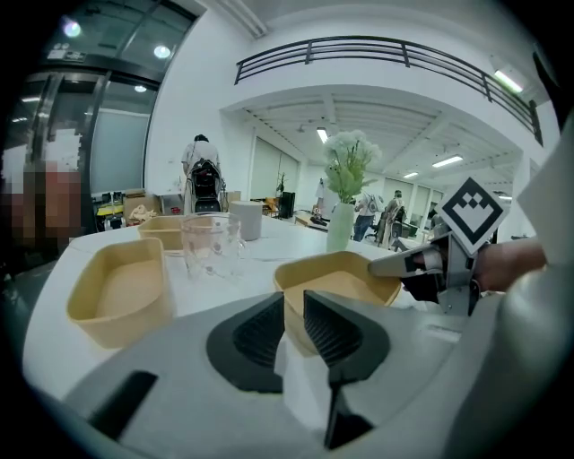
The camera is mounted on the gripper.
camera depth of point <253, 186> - 3.76 metres.
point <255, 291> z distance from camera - 0.17 metres.
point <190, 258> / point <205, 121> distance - 3.00 metres.
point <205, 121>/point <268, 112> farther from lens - Point <268, 112>.
